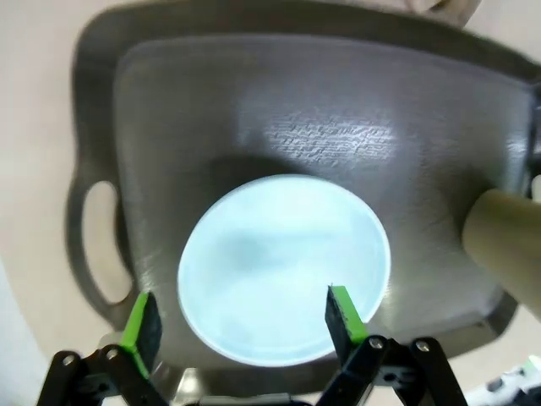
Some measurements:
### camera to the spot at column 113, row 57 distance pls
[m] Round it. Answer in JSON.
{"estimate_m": 0.16}

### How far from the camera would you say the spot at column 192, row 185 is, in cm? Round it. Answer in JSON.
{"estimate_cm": 19}

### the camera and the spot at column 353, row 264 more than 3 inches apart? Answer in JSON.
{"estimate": true}

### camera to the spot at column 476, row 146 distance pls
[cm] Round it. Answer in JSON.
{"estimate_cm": 20}

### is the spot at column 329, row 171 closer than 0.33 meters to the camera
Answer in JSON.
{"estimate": true}

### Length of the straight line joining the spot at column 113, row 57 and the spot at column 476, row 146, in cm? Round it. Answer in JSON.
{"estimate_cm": 27}

